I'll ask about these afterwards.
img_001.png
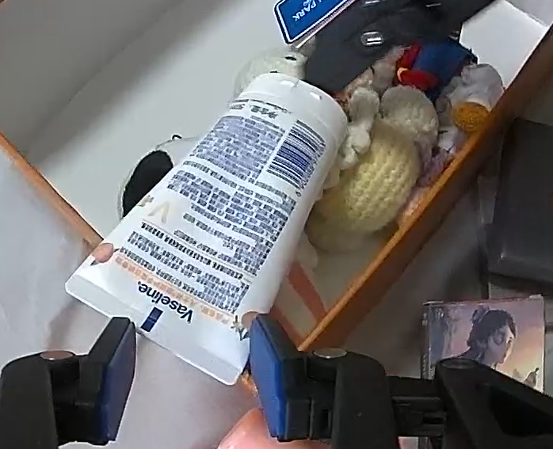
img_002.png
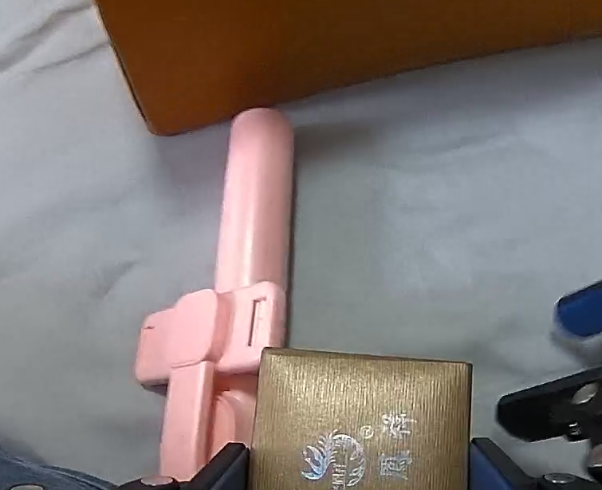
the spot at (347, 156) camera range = 0.26 m
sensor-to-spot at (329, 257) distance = 0.24 m
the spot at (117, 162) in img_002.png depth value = 0.27 m
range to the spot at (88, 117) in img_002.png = 0.28 m
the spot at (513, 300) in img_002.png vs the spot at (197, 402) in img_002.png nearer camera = the spot at (197, 402) in img_002.png
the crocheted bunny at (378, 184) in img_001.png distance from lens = 0.24 m
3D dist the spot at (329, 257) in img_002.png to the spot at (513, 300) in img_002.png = 0.08 m
